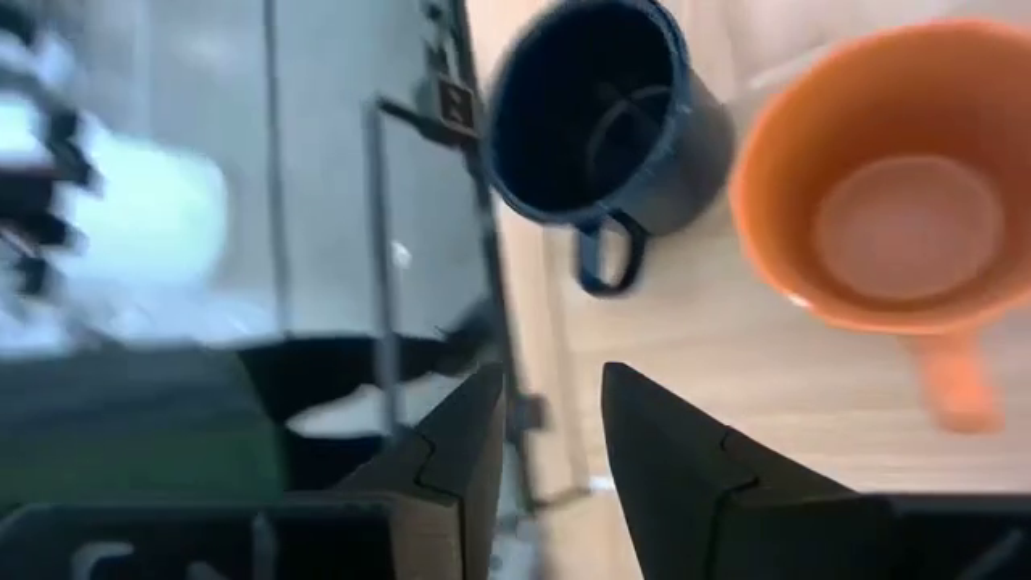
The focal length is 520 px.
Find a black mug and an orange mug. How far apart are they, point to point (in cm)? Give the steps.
Black mug: pixel (604, 120), depth ≈ 29.2 cm
Orange mug: pixel (894, 192), depth ≈ 21.4 cm
Difference in the image plane ≈ 12.0 cm
Depth difference = 29.2 - 21.4 = 7.8 cm
Total distance = sqrt(difference in the image plane^2 + depth difference^2) = sqrt(12.0^2 + 7.8^2) = 14.3 cm
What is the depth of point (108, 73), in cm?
389.5
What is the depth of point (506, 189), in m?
0.240
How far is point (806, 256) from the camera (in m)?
0.214
